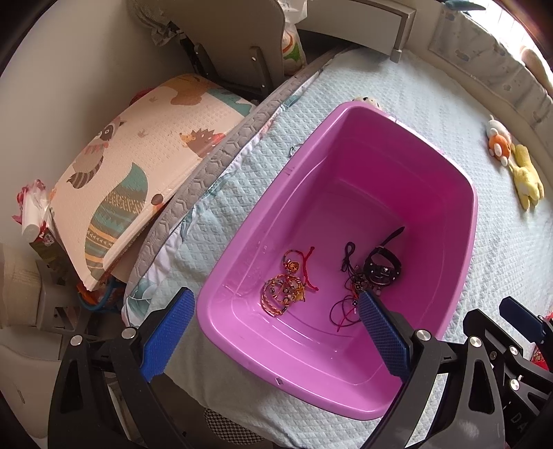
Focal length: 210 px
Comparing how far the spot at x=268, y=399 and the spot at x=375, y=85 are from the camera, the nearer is the spot at x=268, y=399.
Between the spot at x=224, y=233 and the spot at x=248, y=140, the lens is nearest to the spot at x=224, y=233.
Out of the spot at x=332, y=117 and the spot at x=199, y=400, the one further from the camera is the spot at x=199, y=400.
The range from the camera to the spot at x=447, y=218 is 259 mm.
